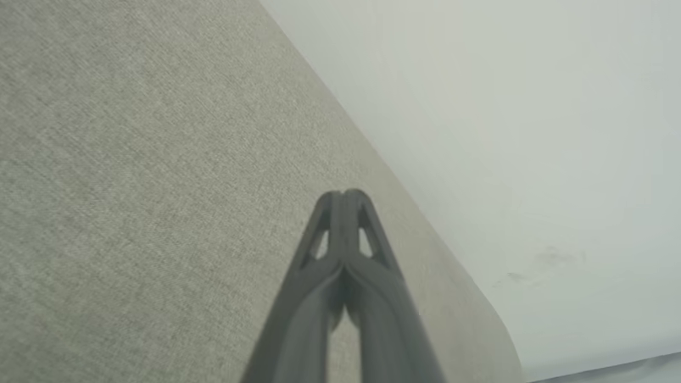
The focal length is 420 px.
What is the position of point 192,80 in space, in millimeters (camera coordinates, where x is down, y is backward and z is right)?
(-69, -258, -91)

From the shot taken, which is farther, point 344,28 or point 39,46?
point 344,28

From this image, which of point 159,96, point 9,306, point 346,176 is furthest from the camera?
point 346,176

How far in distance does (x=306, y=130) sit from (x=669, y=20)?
56.5 cm

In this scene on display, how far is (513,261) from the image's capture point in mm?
887

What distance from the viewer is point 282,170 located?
0.971ft

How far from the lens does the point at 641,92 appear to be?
0.62 m

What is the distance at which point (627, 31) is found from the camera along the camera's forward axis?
56.1 centimetres

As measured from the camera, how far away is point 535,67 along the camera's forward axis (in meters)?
0.61

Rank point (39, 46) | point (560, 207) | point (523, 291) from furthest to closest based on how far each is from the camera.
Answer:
1. point (523, 291)
2. point (560, 207)
3. point (39, 46)

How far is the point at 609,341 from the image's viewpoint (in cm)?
103.9

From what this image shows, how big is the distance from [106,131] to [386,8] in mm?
484

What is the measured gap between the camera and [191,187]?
225 mm

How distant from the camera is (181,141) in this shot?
231 millimetres

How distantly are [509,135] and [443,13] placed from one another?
9.48 inches

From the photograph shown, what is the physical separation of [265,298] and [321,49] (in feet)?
1.59

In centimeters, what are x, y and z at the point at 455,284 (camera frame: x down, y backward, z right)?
(11.1, -50.2, 13.9)

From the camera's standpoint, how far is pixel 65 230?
0.548 feet

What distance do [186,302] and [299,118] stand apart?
0.19 metres

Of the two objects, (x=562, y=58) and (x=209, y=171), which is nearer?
(x=209, y=171)

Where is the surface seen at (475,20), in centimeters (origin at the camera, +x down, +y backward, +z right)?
(-24.7, -57.6, 19.3)

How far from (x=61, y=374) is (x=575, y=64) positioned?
687 mm

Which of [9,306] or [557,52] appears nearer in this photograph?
[9,306]
